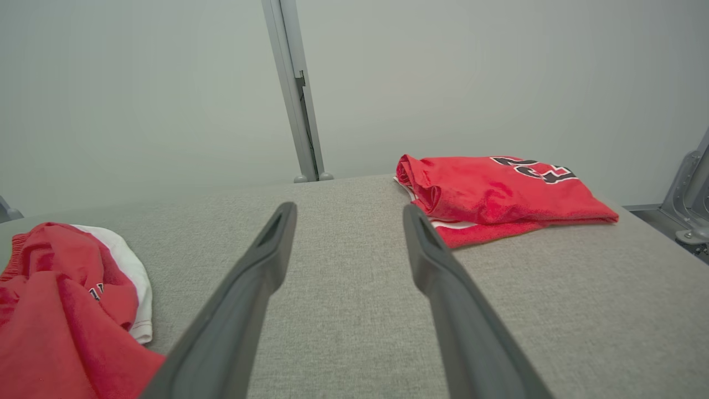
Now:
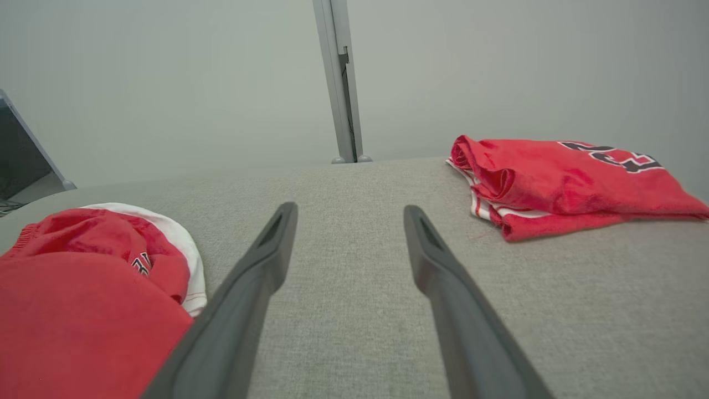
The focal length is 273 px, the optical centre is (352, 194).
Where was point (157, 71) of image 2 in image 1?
[110, 95]
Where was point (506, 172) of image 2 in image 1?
[435, 188]
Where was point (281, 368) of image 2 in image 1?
hidden
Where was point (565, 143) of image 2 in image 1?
[496, 158]
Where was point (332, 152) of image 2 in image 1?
[294, 171]
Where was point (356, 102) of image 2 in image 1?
[315, 122]
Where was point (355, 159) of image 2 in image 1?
[317, 177]
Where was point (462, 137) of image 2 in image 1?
[404, 156]
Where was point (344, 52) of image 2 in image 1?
[301, 76]
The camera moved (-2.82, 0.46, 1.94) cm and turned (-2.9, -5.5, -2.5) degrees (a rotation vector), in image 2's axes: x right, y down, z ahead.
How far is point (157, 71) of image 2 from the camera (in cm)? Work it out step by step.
Match in image 1: (110, 95)
Lens distortion: too large to triangulate
Depth: about 66.5 cm
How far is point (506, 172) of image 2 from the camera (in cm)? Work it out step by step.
Match in image 1: (435, 188)
Lens distortion: small
Corrected for the turn = (435, 188) rotated by (2.9, 5.5, 2.5) degrees = (465, 178)
Shift in x = 465 - 506 = -41 px
Pixels from centre = 465 - 352 = 113 px
Depth = (focal length * move right - pixels from centre * move ahead) / shift = (273 * (-2.82) - 113 * 1.94) / (-41) = (-769.86 - 219.22) / (-41) = -989.08 / (-41) = 24.1 cm
